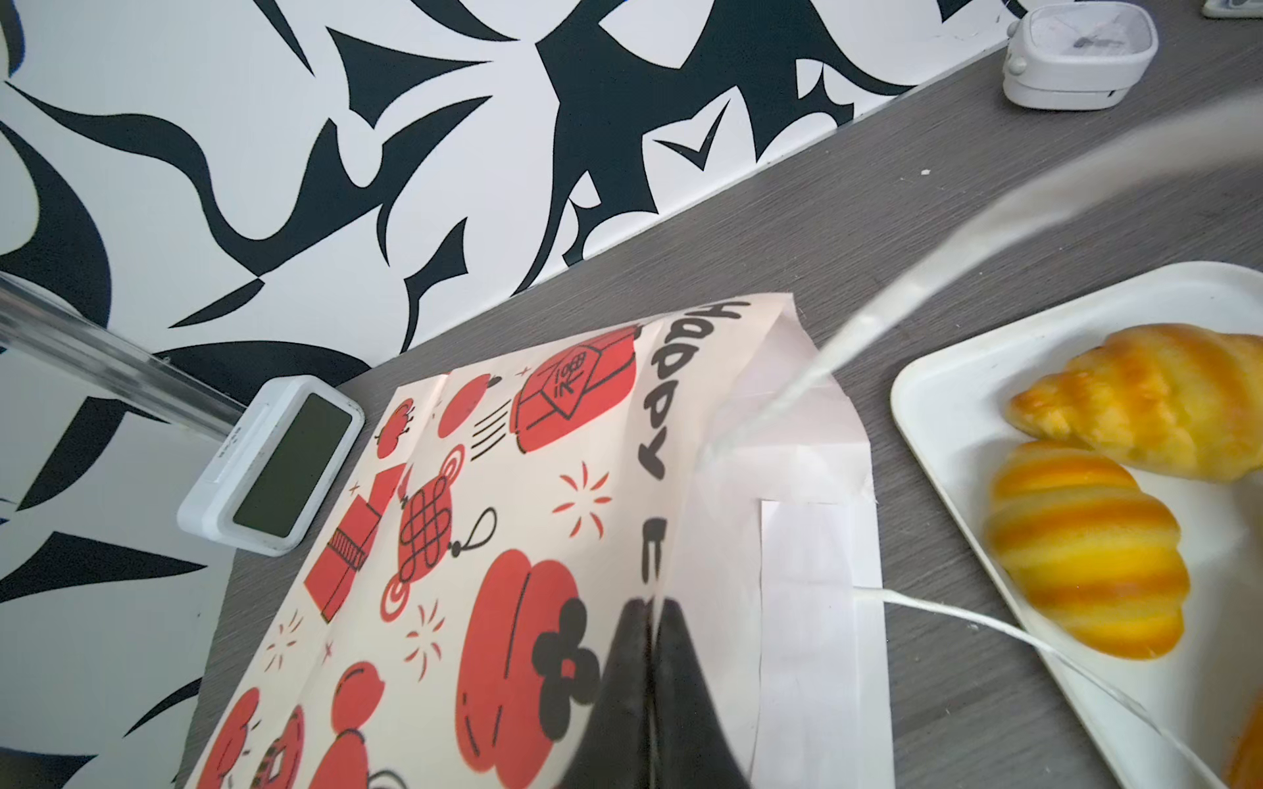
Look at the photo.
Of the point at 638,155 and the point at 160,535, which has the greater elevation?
The point at 638,155.

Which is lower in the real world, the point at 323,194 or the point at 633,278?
The point at 633,278.

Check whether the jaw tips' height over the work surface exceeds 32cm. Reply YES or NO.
NO.

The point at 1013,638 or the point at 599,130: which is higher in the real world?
The point at 599,130.

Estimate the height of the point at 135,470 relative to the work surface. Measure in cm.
5.9cm.

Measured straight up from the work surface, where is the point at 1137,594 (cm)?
3.8cm.

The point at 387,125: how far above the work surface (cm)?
17.1cm.

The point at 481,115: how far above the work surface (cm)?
14.6cm.

